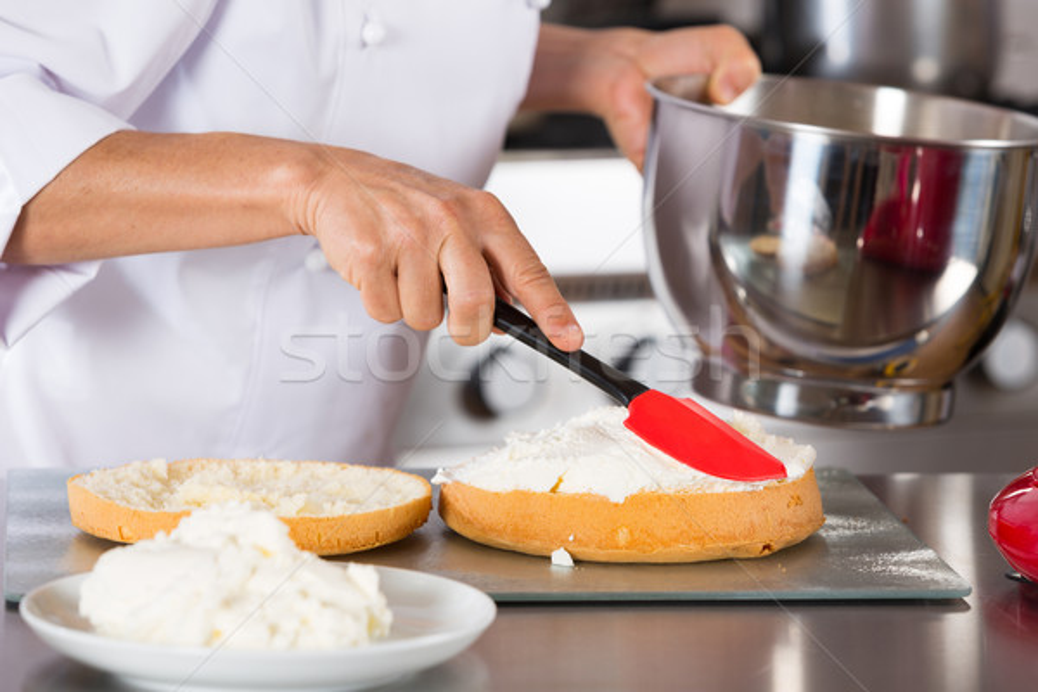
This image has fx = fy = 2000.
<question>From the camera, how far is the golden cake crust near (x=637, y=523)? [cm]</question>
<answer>117.1 cm</answer>
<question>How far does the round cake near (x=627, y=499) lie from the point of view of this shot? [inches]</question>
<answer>46.3 in</answer>
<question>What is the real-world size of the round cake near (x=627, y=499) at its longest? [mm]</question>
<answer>230 mm</answer>
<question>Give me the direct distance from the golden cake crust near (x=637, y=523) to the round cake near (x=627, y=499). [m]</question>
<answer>0.016 m</answer>
